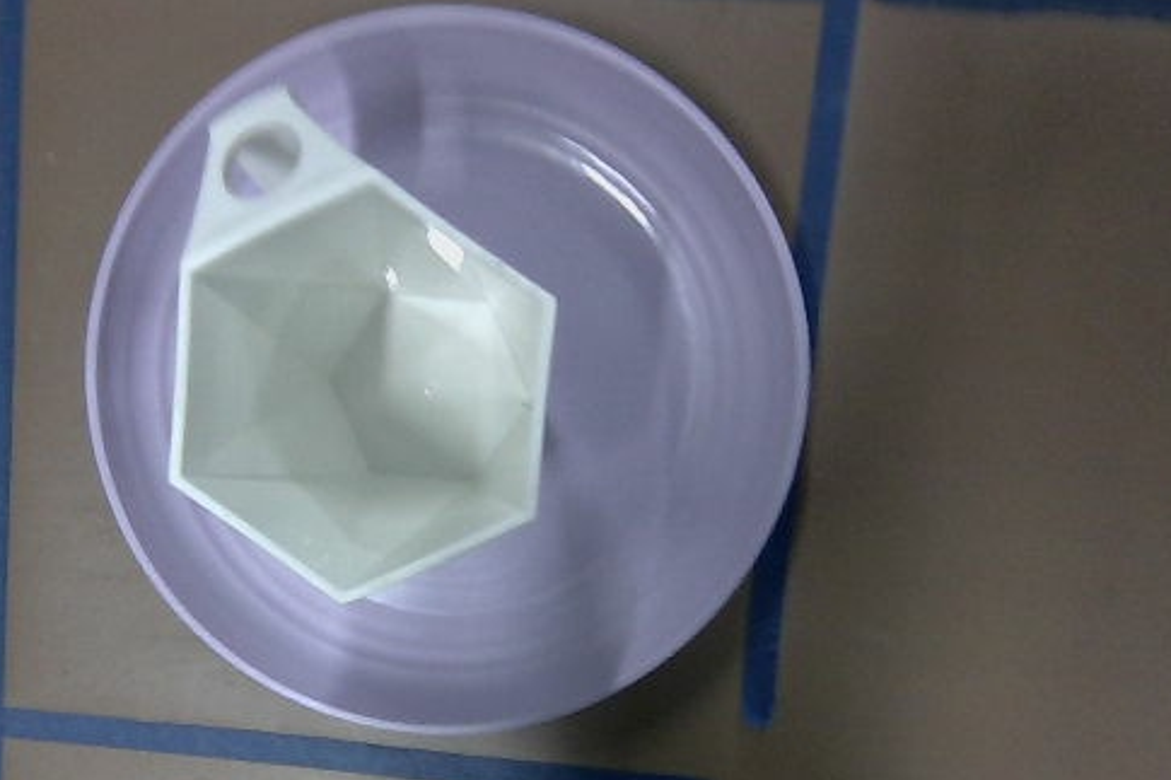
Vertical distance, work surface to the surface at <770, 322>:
2.0 cm
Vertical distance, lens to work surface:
33.1 cm
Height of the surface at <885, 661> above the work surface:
0.0 cm
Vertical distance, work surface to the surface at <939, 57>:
0.0 cm
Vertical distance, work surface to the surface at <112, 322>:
2.0 cm
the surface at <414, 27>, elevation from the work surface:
2.1 cm
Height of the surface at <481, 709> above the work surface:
2.2 cm
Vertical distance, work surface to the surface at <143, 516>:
2.1 cm
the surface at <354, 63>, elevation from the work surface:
1.8 cm
